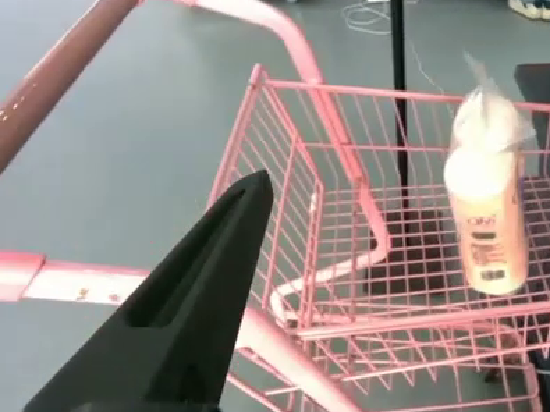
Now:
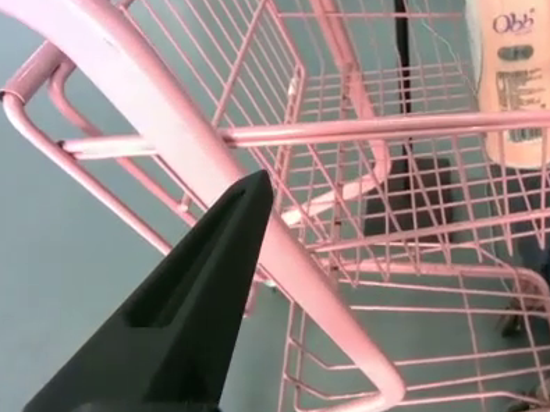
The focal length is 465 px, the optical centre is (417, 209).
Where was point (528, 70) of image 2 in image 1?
[493, 244]
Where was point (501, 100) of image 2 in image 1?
[475, 258]
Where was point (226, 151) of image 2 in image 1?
[294, 346]
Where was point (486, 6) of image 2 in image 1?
[462, 210]
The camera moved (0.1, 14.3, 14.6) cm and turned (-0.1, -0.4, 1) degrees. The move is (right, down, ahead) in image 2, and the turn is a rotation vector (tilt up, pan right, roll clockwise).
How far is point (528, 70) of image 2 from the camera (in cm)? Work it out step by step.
Same point in image 1: (493, 244)
Lens distortion: small
With the camera's turn undone = (493, 244) rotated by (0.1, 0.4, -1) degrees = (497, 242)
Parallax in y = 242 - 70 = 172 px
Pixels from centre = 242 - 209 = 33 px
Depth = (focal length * move down - pixels from centre * move ahead) / parallax = (465 * 14.3 - 33 * 14.6) / 172 = (6649.5 - 481.8) / 172 = 6167.7 / 172 = 35.9 cm
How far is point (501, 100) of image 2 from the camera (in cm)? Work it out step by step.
Same point in image 1: (475, 258)
Lens distortion: small
With the camera's turn undone = (475, 258) rotated by (0.1, 0.4, -1) degrees = (479, 256)
Parallax in y = 256 - 100 = 156 px
Pixels from centre = 256 - 209 = 47 px
Depth = (focal length * move down - pixels from centre * move ahead) / parallax = (465 * 14.3 - 47 * 14.6) / 156 = (6649.5 - 686.2) / 156 = 5963.3 / 156 = 38.2 cm
